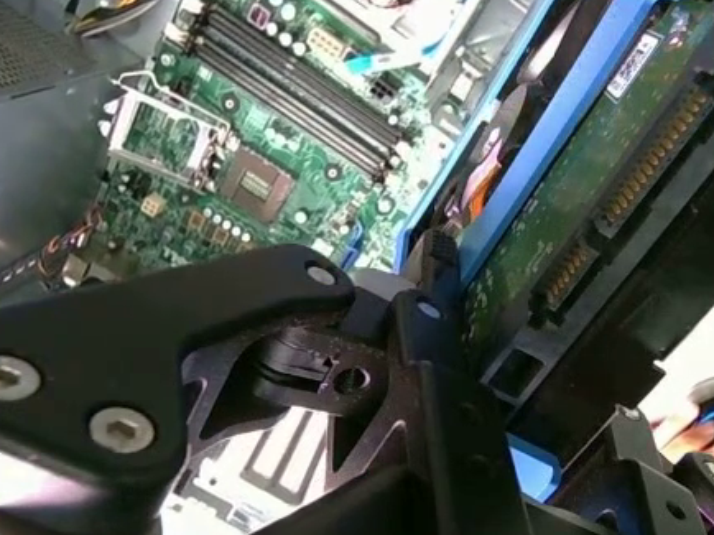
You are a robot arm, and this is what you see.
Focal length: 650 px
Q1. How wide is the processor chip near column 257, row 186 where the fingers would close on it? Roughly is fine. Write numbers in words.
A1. Four centimetres

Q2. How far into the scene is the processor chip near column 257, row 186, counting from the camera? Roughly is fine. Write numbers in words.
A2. Forty-three centimetres

